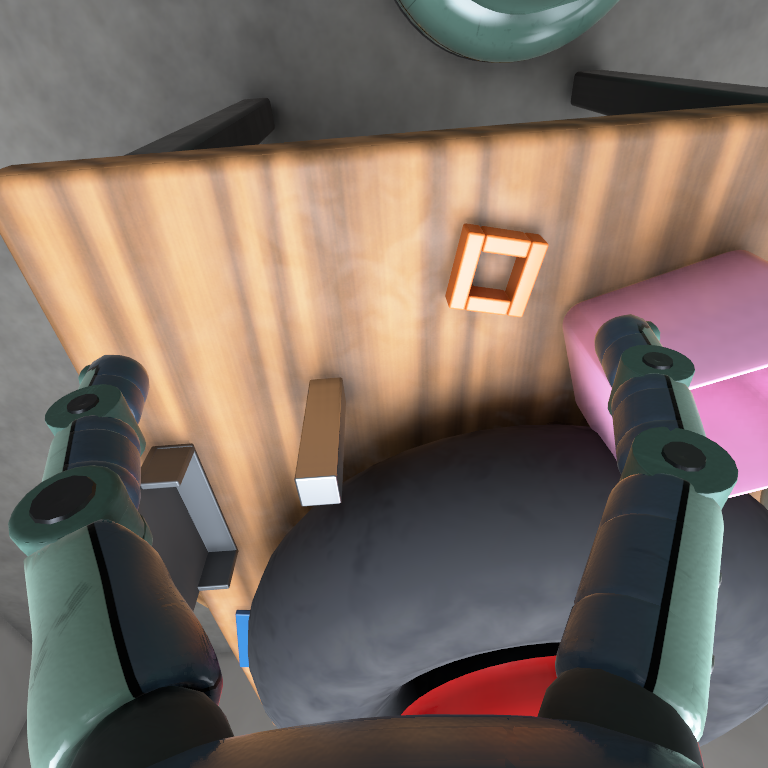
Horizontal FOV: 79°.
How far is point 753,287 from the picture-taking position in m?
0.318

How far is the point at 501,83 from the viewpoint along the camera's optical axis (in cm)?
95.4

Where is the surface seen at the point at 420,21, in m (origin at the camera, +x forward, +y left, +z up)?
(0.784, -0.061, 0.610)

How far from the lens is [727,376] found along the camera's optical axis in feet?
0.889

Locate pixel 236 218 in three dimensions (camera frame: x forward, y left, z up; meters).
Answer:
(0.334, 0.106, 0.119)

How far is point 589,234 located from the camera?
13.80 inches

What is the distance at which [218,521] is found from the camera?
52.3 cm

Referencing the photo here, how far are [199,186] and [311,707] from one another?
17.19 inches

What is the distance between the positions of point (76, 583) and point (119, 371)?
46 millimetres

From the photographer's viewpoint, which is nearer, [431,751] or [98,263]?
[431,751]

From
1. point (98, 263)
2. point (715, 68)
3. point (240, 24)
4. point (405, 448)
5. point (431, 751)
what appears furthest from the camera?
point (715, 68)

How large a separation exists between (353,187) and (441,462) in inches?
8.57

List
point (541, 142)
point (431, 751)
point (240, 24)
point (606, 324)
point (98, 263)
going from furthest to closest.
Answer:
point (240, 24)
point (98, 263)
point (541, 142)
point (606, 324)
point (431, 751)

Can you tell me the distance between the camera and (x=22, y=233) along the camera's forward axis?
33.4cm

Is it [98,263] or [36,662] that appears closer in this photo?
[36,662]

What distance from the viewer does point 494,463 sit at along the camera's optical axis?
359 mm

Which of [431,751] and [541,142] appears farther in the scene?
[541,142]

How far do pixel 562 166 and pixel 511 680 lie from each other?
38.3 cm

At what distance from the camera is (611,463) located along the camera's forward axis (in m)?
0.356

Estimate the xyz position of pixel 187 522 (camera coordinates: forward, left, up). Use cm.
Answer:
(50.7, 21.4, -15.1)

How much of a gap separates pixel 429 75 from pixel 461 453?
0.882 meters

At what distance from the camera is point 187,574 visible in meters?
0.497

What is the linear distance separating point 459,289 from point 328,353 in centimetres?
12.6
